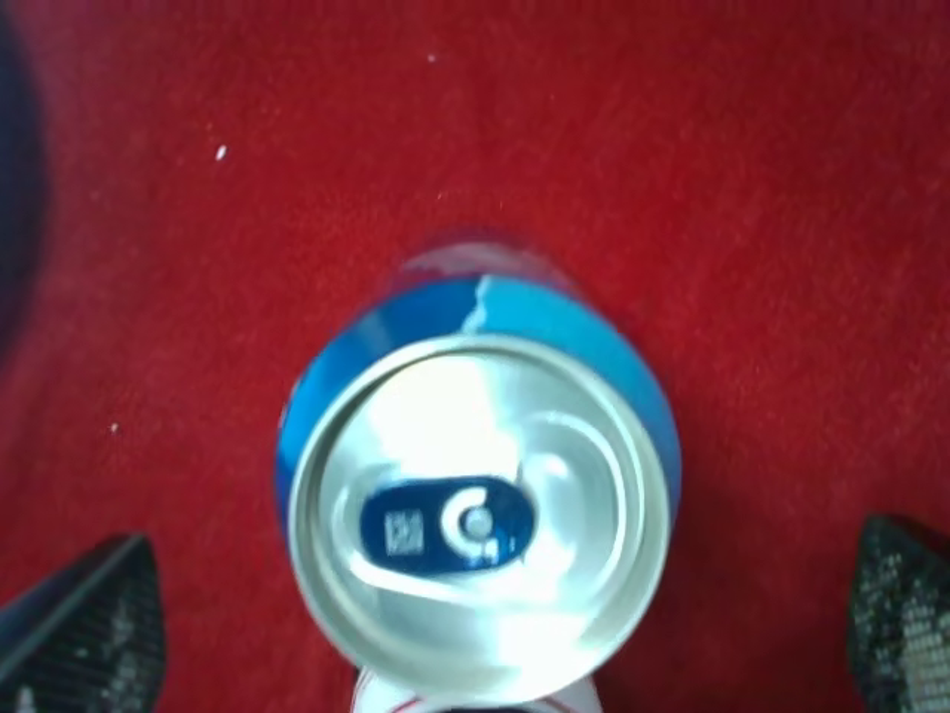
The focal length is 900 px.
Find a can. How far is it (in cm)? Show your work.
Position in the image: (480, 444)
Opposite edges: (329, 342), (627, 635)
Apparent size = sqrt((627 - 329)^2 + (635 - 342)^2) = 418 px
Actual size: about 6.2 cm
Depth = focal length * actual size / apparent size = 900 * 6.2 / 418 = 13.3 cm
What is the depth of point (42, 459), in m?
0.297
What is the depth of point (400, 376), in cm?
12.9
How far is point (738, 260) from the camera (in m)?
0.292
